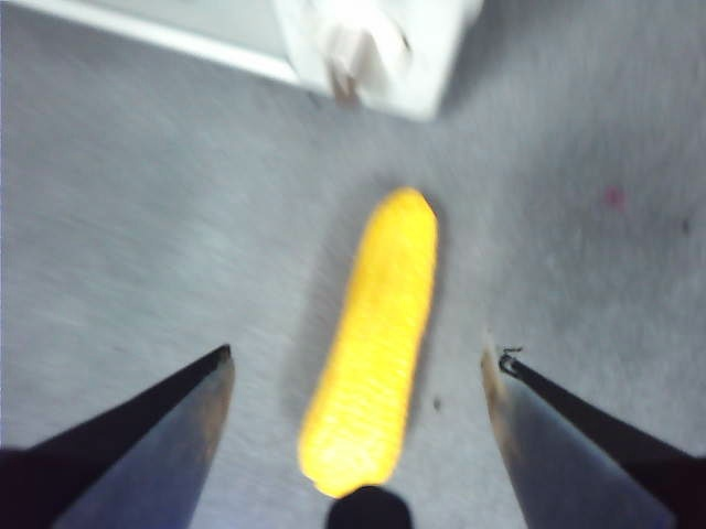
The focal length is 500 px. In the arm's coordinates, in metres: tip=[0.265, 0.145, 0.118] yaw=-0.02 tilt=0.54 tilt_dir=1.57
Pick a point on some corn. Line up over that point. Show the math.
Corn: at (374, 343)
Spot straight below the gripper: (361, 355)
Gap right in the picture ≈ 0.006 m
Gap up in the picture ≈ 0.005 m
Picture right, in the arm's axes = (cos(yaw), sin(yaw)) = (cos(-0.02), sin(-0.02)) = (1.000, -0.020)
Picture up, in the arm's axes = (-sin(yaw), cos(yaw)) = (0.020, 1.000)
Move = gap right × picture right + gap up × picture up = 0.006 × (1.000, -0.020) + 0.005 × (0.020, 1.000) = (0.006, 0.005) m
Goal = tip + move = (0.265, 0.145) + (0.006, 0.005) = (0.271, 0.150) m
Length of the move = √(0.006² + 0.005²) = 0.008 m
Lined up already (within 0.02 m)? 0.008 < 0.02, so yes
